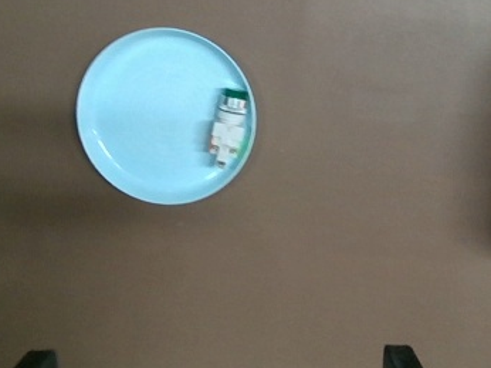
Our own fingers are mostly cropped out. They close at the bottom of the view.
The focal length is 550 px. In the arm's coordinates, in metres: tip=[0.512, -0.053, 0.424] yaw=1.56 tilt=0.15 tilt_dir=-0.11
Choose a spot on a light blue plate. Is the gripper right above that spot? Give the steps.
Light blue plate: at (148, 95)
Going straight down, the gripper lands at: (254, 117)
Offset right in the image ≈ -0.111 m
Offset up in the image ≈ 0.022 m
Image right, in the arm's axes = (cos(yaw), sin(yaw)) = (cos(1.56), sin(1.56)) = (0.011, 1.000)
Image up, in the arm's axes = (-sin(yaw), cos(yaw)) = (-1.000, 0.011)
Move = offset right * image right + offset up * image up = -0.111 * (0.011, 1.000) + 0.022 * (-1.000, 0.011) = (-0.023, -0.111) m
Target = tip + move = (0.512, -0.053) + (-0.023, -0.111) = (0.489, -0.164) m
Distance to move = sqrt((-0.023)^2 + (-0.111)^2) = 0.113 m
Lined up (within 0.02 m)? 0.113 >= 0.02, so no
